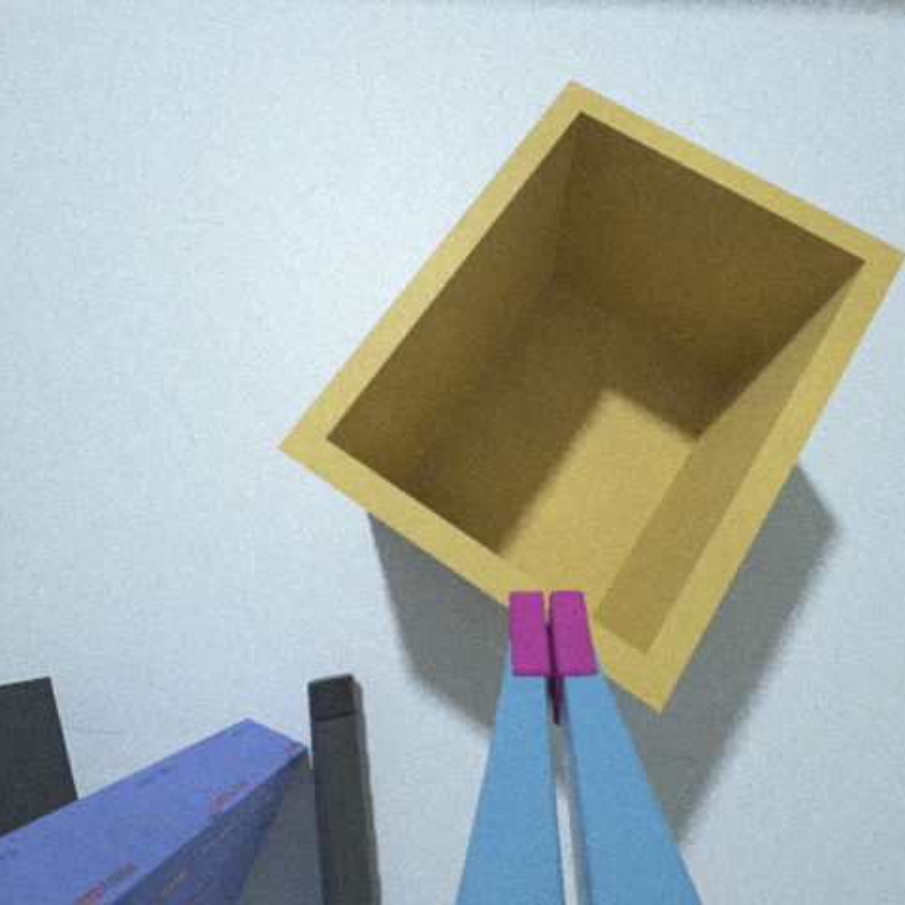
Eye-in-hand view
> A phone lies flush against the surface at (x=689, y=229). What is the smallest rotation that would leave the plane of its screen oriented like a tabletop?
90°
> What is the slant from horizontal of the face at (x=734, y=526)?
0°
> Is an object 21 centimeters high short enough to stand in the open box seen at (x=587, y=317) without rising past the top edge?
no
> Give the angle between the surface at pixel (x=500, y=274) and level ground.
90°
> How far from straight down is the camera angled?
15°
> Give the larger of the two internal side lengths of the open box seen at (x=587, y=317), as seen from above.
13 centimeters
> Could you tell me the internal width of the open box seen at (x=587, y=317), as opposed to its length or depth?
10 centimeters
